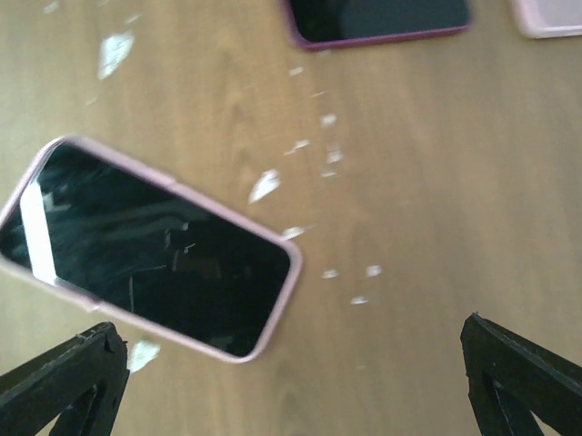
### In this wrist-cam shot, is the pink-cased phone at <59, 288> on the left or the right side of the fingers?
Easy: left.

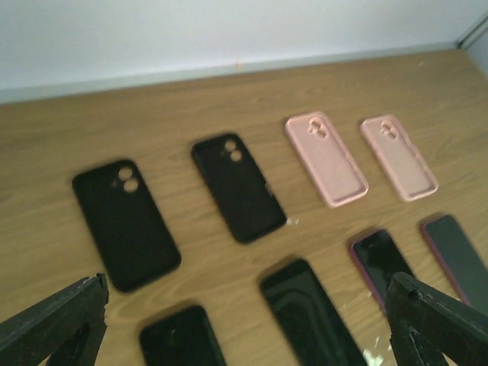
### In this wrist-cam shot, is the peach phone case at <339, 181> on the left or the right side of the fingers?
Easy: right.

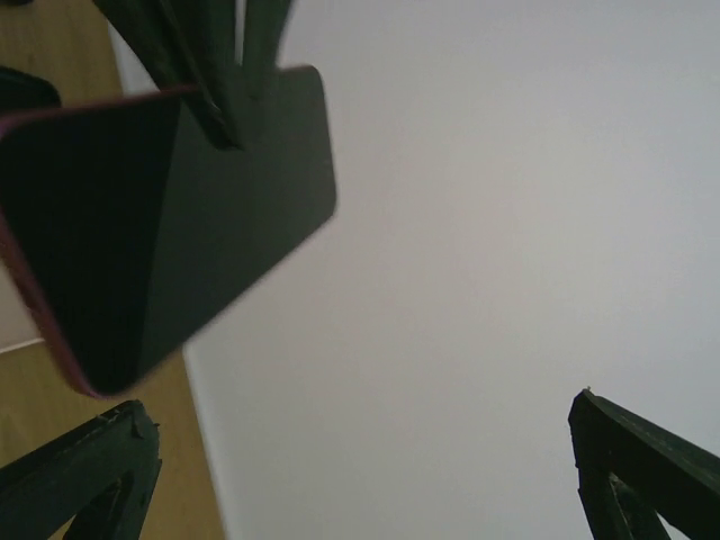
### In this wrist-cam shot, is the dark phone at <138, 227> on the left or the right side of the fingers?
Easy: left.

